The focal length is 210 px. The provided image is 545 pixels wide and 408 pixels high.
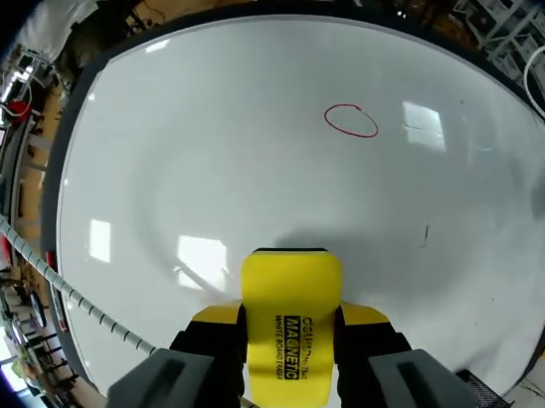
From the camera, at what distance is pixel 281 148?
0.153 metres

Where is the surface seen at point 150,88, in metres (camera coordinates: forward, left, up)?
(0.182, 0.140, 0.131)

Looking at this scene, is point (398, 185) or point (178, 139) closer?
point (398, 185)

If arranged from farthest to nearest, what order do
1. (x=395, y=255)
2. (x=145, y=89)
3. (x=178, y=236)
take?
(x=145, y=89) > (x=178, y=236) > (x=395, y=255)

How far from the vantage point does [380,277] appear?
0.436 ft

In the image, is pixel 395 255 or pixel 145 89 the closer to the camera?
pixel 395 255

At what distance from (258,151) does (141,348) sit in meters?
0.230

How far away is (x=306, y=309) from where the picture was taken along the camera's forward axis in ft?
0.289

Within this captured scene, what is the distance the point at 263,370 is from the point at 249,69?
0.228 m

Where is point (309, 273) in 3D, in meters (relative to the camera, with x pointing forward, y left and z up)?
(0.091, -0.017, -0.032)

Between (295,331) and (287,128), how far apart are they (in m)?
0.137

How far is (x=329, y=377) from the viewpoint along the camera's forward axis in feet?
0.260

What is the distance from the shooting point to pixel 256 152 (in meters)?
0.155

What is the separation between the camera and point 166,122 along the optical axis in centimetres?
17.1

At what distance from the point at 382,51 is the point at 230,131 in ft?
0.588

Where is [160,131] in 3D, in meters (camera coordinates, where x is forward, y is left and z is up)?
(0.170, 0.107, 0.069)

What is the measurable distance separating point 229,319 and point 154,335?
140 mm

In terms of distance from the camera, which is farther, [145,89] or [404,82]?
[145,89]

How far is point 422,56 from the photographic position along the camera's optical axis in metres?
0.148

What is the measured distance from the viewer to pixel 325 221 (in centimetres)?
14.3

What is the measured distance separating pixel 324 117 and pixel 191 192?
12.0 centimetres

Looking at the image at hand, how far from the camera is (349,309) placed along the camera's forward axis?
0.085 m

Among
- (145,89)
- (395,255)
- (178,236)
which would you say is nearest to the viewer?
(395,255)
